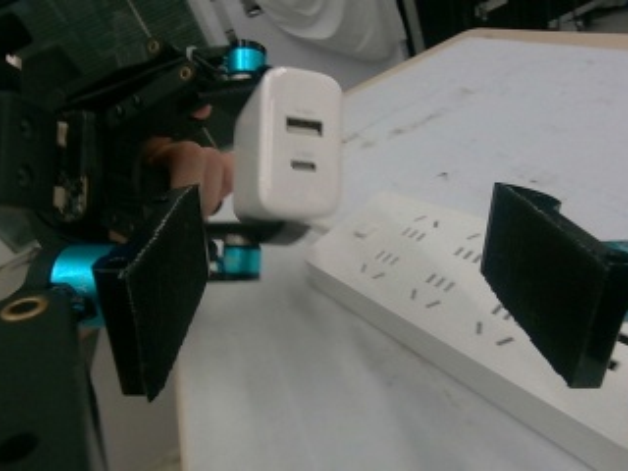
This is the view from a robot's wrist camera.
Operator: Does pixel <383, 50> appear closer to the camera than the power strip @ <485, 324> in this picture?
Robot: Nope
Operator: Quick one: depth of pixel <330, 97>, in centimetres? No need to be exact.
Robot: 14 cm
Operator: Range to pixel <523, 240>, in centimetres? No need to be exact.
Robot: 10 cm
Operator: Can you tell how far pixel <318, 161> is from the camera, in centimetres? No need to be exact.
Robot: 13 cm
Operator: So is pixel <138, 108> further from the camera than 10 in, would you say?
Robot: Nope
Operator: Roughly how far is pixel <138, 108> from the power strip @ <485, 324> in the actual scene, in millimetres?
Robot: 184 mm
